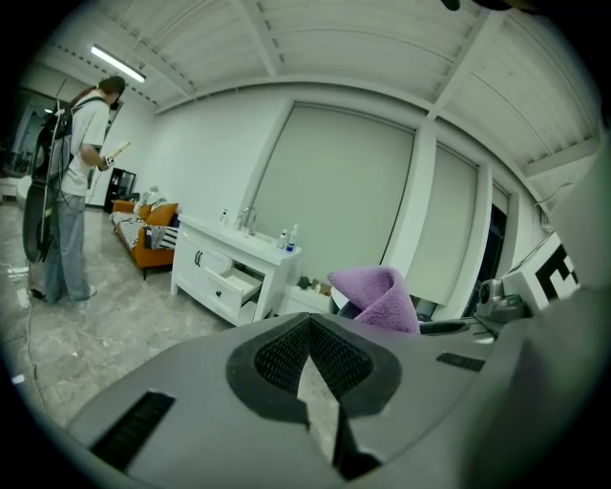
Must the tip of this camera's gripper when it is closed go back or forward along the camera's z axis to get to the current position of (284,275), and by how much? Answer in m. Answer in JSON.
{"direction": "forward", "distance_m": 1.073}

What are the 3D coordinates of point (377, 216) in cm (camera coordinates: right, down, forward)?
(71.7, -26.9, 137.5)

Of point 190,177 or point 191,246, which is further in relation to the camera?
point 190,177

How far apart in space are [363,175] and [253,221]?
1.203 m

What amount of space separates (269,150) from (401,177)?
151.0cm

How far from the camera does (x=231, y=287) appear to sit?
68.3 centimetres

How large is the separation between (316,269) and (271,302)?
1.877 feet

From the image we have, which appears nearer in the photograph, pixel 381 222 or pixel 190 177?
pixel 381 222

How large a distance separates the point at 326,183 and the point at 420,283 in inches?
58.22

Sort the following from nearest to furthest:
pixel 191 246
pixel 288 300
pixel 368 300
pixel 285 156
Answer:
pixel 368 300 → pixel 191 246 → pixel 288 300 → pixel 285 156

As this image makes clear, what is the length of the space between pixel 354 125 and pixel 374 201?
37.53 inches

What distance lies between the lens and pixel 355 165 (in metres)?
1.380

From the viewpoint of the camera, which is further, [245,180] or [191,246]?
[245,180]

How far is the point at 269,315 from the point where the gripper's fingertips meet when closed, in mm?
1441

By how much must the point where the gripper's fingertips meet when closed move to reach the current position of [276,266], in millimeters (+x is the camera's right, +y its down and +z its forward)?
(-198, 97, 762)

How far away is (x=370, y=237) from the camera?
55.00 inches

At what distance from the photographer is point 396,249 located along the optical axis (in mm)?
1193

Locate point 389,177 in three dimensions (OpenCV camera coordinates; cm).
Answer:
(86.5, -69.4, 133.2)

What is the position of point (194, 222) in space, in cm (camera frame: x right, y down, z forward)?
(-86.9, -15.9, 94.0)

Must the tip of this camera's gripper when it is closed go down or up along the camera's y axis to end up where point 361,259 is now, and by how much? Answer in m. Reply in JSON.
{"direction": "down", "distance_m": 0.118}

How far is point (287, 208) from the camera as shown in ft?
4.999

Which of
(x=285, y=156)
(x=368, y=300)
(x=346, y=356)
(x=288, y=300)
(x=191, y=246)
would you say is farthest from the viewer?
(x=285, y=156)

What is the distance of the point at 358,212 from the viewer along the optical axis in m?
1.402

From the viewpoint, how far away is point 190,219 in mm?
971

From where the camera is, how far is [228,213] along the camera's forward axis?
4.560 feet

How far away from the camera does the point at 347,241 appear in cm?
143.4

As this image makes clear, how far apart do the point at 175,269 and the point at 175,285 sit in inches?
6.27
